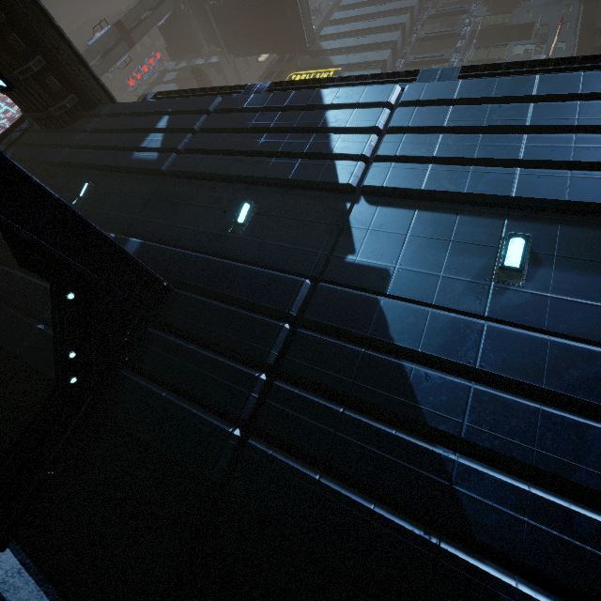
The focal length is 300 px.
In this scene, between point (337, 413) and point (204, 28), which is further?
point (204, 28)

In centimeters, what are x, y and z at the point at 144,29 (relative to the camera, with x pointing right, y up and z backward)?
(-1707, 2958, -3281)

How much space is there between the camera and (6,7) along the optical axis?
9.98 meters

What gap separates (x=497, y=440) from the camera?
366 centimetres

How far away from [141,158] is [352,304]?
884 centimetres

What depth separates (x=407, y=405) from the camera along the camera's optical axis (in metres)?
4.12

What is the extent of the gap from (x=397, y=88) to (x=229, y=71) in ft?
153

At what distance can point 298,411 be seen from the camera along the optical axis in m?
4.49

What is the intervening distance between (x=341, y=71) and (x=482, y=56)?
516 inches

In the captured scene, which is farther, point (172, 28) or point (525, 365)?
point (172, 28)

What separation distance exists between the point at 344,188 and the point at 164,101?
9.07 meters

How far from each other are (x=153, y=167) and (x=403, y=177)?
24.2ft

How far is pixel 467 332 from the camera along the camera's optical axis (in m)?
4.34

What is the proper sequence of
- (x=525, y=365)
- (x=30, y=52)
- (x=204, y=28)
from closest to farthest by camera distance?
(x=525, y=365), (x=30, y=52), (x=204, y=28)

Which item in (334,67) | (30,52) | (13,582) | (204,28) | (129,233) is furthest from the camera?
(204,28)

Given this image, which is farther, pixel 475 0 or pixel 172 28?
pixel 172 28

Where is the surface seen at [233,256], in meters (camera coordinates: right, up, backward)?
(-1.50, 0.97, -6.69)

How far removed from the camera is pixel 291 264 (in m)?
6.12

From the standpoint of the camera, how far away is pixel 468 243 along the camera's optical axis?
17.2 feet

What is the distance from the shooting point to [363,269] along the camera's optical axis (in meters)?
5.58

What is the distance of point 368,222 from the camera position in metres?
6.08

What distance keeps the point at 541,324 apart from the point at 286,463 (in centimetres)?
413

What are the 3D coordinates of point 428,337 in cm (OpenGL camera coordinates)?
(190, -55, -446)
